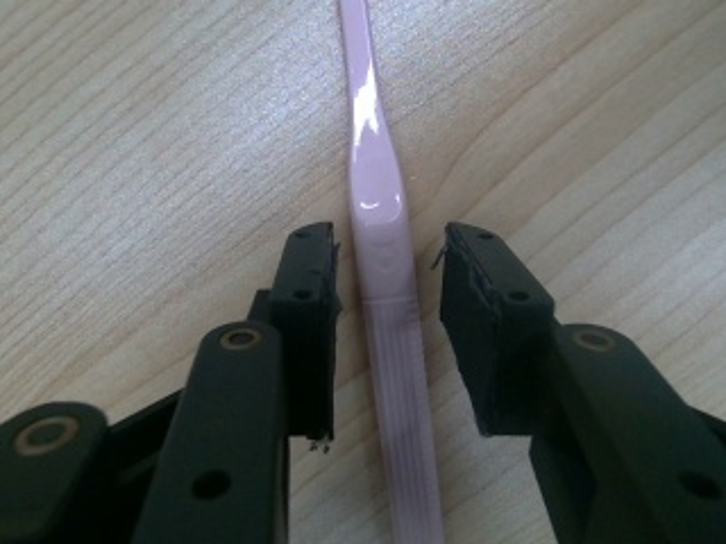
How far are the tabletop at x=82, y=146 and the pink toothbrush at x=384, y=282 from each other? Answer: 7.4 centimeters.
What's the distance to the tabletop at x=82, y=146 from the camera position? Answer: 10.9 centimeters.
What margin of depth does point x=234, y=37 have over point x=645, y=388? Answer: 4.3 centimeters.
